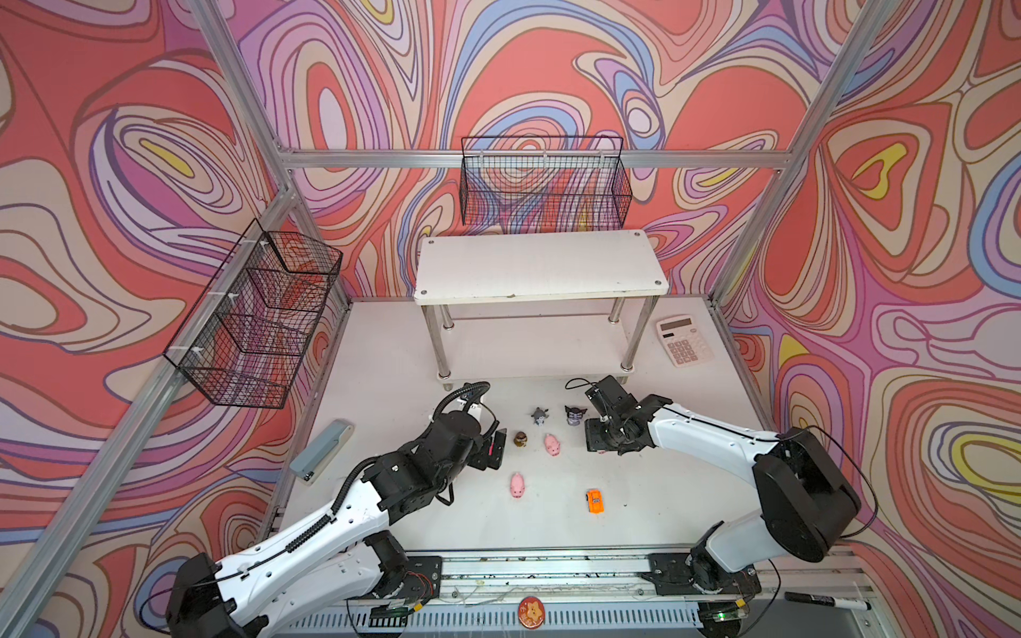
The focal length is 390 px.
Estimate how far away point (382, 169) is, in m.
0.951
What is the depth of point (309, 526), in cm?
46.6
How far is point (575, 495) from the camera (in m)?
0.851
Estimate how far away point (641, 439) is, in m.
0.656
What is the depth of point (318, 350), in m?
1.122
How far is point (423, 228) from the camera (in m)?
1.084
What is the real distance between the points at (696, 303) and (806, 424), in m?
0.468
